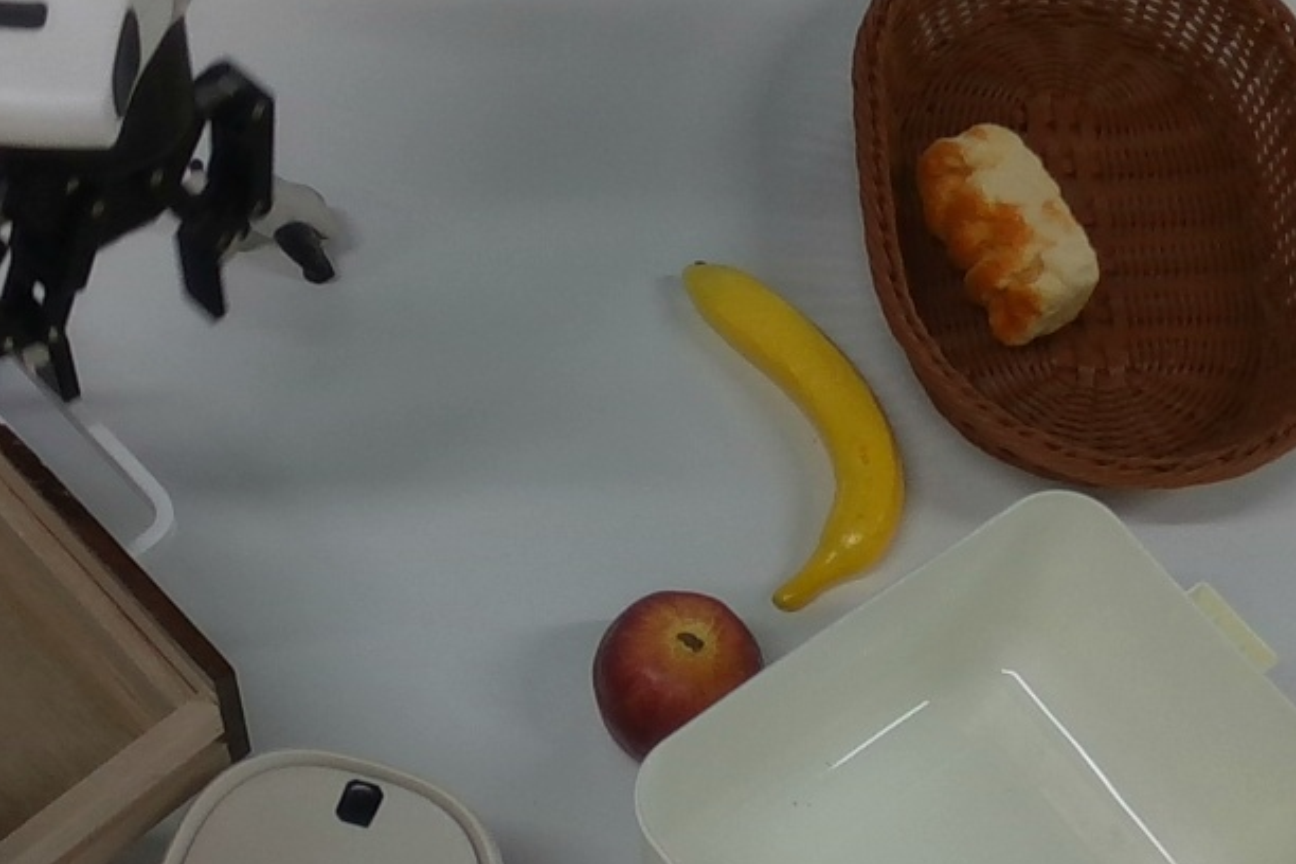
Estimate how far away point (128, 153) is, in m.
0.634
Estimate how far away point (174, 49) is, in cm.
62.3
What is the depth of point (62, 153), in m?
0.627
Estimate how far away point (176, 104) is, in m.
0.639
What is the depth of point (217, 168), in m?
0.737
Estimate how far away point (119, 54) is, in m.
0.562
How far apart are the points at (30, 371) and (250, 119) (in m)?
0.131
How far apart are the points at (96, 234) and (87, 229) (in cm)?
0.5
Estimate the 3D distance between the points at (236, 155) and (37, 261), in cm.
8.7
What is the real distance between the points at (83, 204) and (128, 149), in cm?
4.2
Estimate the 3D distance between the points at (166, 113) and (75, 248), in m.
0.070
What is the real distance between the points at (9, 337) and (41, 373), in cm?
3.5
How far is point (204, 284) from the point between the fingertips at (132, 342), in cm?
3.7
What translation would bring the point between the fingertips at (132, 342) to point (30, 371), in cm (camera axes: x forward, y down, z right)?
-2.7, 1.5, -3.3
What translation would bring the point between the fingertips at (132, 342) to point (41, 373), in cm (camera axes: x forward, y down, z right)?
-3.6, 1.7, -2.6
